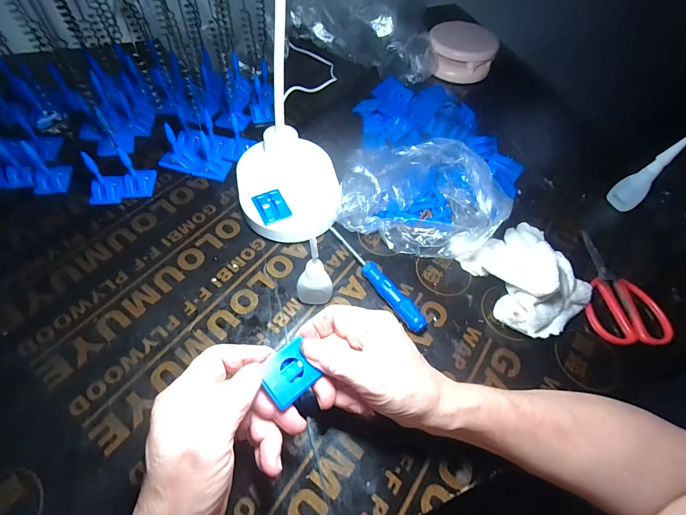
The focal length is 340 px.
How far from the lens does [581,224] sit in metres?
0.448

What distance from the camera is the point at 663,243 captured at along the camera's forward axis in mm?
429

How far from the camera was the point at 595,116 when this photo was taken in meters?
0.669

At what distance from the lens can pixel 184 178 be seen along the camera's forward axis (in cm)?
44.5

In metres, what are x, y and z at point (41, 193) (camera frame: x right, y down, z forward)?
(-0.370, -0.079, 0.418)

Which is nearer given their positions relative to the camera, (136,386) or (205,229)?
(136,386)

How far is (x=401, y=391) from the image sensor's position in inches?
9.45

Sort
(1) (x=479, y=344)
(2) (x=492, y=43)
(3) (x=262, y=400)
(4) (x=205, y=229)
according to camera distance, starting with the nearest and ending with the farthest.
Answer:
(3) (x=262, y=400)
(1) (x=479, y=344)
(4) (x=205, y=229)
(2) (x=492, y=43)

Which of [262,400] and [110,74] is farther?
[110,74]

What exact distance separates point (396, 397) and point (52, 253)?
395mm

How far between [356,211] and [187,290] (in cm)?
20.0

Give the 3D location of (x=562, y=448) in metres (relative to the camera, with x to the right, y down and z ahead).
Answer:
(0.165, 0.144, 0.256)

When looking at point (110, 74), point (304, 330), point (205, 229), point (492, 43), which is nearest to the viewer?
point (304, 330)

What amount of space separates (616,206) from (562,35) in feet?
1.453

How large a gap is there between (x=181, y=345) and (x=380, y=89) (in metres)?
0.489

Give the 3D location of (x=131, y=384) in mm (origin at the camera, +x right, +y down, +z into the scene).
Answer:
(-189, 113, 304)

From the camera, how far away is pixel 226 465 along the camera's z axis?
200 millimetres

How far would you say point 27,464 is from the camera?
27.0 centimetres

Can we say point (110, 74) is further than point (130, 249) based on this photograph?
Yes

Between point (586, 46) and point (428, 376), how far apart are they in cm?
73.5

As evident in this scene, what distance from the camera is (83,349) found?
0.319m

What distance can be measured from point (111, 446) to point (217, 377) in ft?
0.434

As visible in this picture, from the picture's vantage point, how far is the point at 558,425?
258 mm
